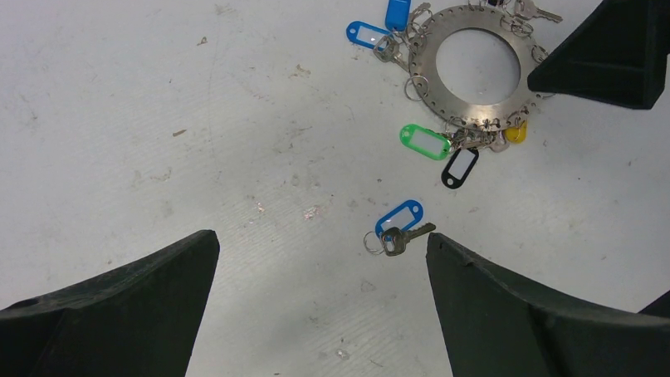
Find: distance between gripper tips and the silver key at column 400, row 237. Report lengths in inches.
7.1 inches, roughly.
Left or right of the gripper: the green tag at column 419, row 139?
Should be right.
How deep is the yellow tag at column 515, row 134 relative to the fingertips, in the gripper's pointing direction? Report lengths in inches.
About 7.3 inches, forward only.
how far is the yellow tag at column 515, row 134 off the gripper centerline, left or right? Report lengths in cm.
My estimate is 17.8 centimeters right.
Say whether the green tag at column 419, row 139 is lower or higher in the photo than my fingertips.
In the photo, the green tag at column 419, row 139 appears higher than the fingertips.
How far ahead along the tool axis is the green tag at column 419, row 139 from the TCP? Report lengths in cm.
17.6 centimeters.
